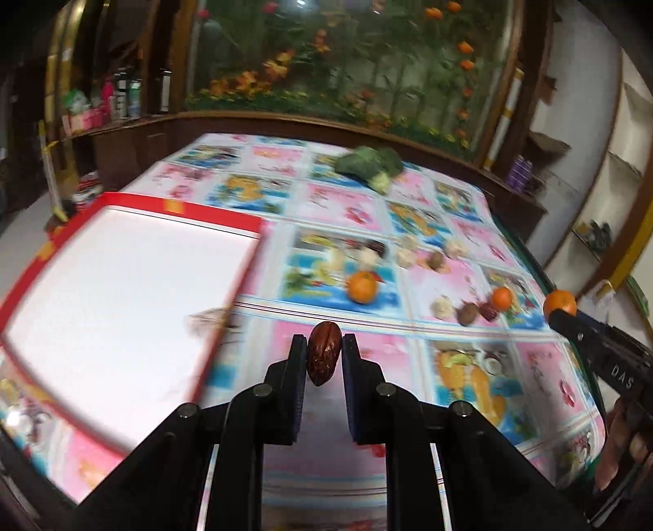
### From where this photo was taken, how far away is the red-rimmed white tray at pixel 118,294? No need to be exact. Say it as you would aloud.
Eighteen centimetres

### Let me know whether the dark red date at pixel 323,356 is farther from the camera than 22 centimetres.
No

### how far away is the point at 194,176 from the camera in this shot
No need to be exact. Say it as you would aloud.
Thirty-nine centimetres

